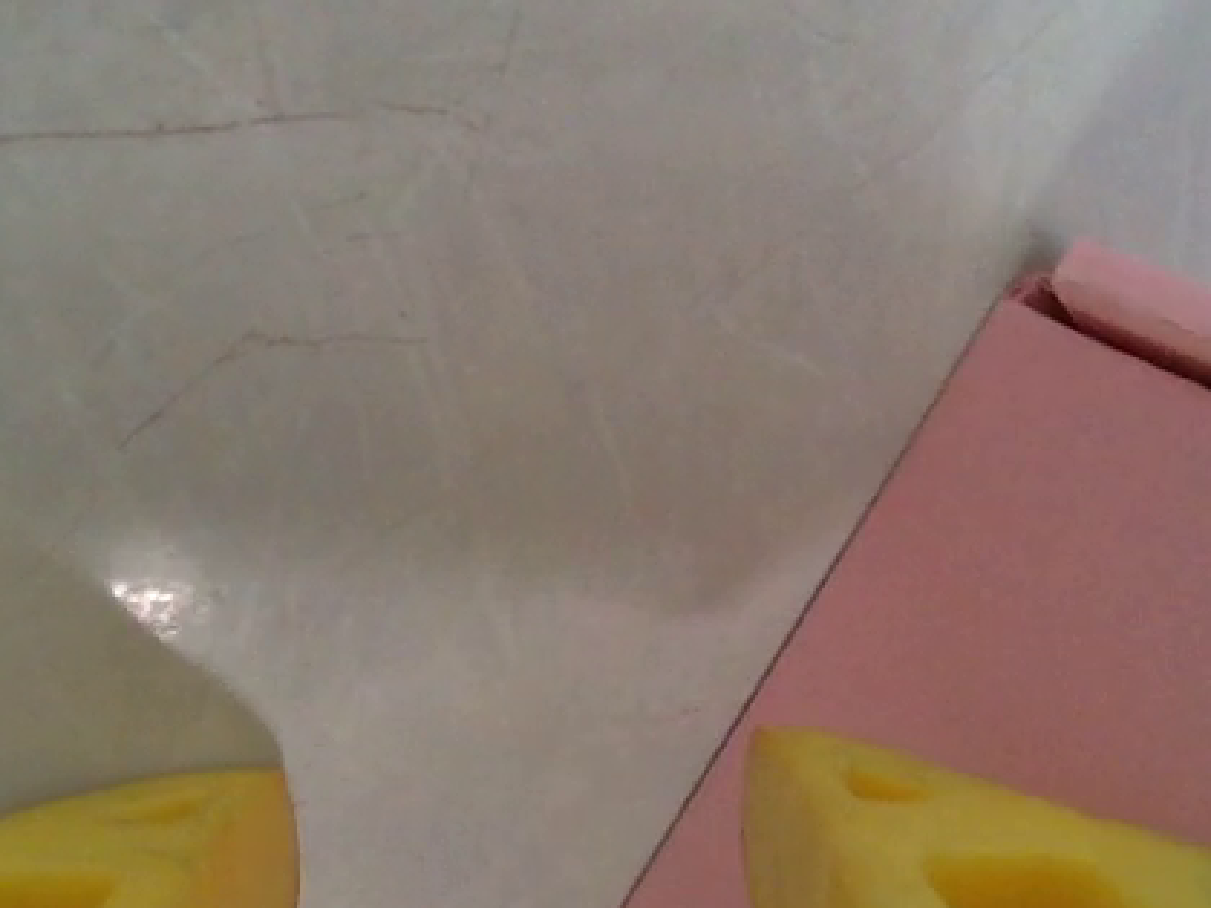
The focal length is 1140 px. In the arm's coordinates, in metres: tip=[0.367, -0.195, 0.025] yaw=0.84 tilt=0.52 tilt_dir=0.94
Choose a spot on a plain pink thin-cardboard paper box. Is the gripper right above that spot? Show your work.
Plain pink thin-cardboard paper box: at (1137, 586)
Where the gripper would land: (473, 740)
Gap right in the picture ≈ 0.050 m
Gap up in the picture ≈ 0.014 m
Picture right, in the arm's axes = (cos(yaw), sin(yaw)) = (cos(0.84), sin(0.84)) = (0.667, 0.745)
Picture up, in the arm's axes = (-sin(yaw), cos(yaw)) = (-0.745, 0.667)
Move = gap right × picture right + gap up × picture up = 0.050 × (0.667, 0.745) + 0.014 × (-0.745, 0.667) = (0.023, 0.047) m
Goal = tip + move = (0.367, -0.195) + (0.023, 0.047) = (0.390, -0.148) m
Length of the move = √(0.023² + 0.047²) = 0.052 m
Lined up (within 0.02 m)? 0.052 ≥ 0.02, so no
